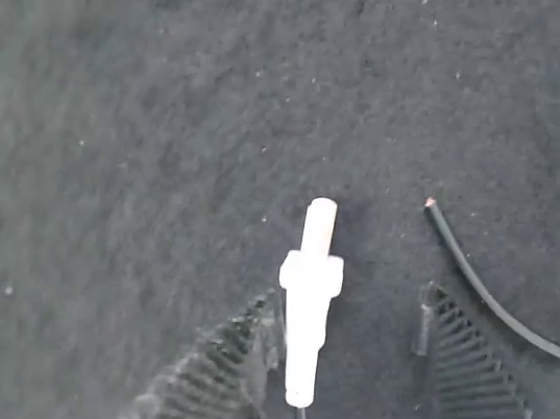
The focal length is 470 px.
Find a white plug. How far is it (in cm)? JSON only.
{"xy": [310, 297], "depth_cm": 11.5}
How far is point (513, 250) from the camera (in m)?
0.138
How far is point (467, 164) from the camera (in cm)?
13.1
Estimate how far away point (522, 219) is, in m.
0.137
